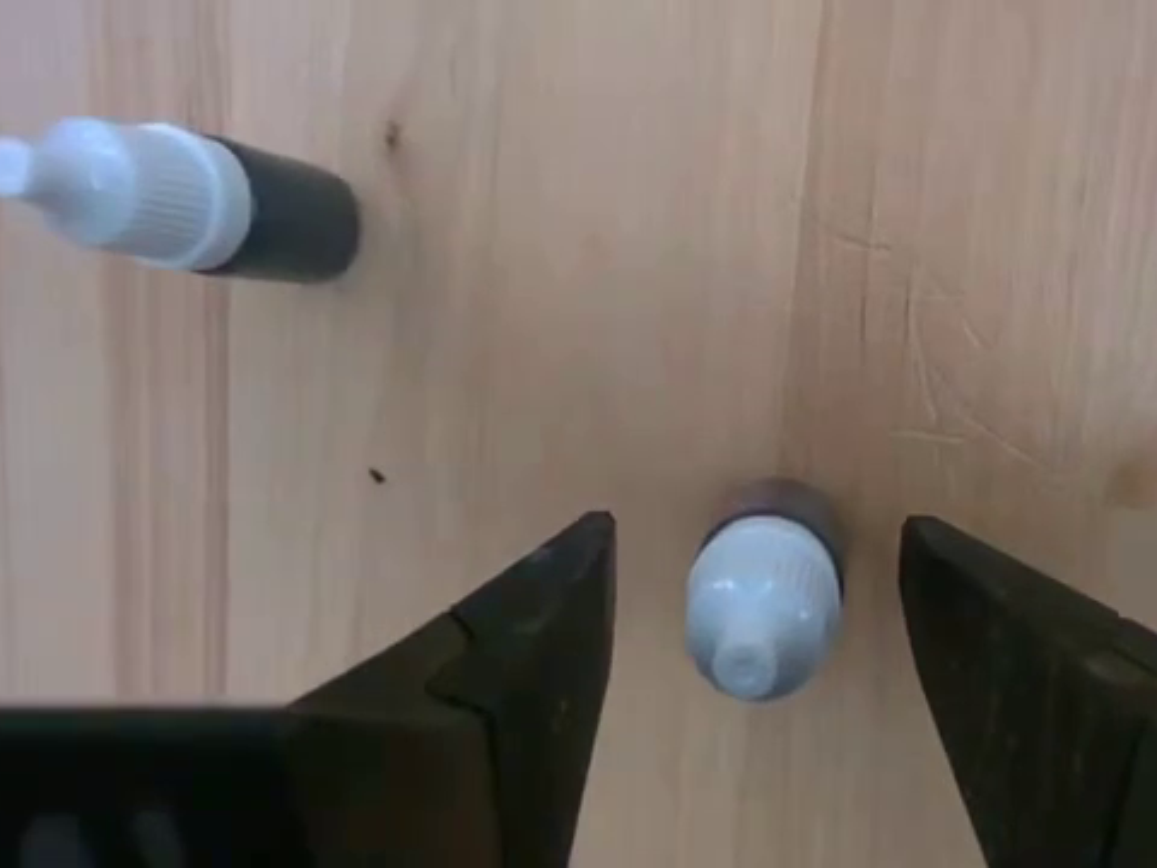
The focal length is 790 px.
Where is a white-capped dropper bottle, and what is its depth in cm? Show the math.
Position in the image: (160, 194)
Opposite edges: (152, 265), (187, 132)
Apparent size = √((187 − 152)² + (265 − 132)²) = 138 px
True size ≈ 1.7 cm
Depth = focal length × true size ÷ apparent size = 790 × 1.7 ÷ 138 = 9.7 cm
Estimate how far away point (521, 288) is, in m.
0.122
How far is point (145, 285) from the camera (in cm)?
13.5
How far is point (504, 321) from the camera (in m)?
0.124
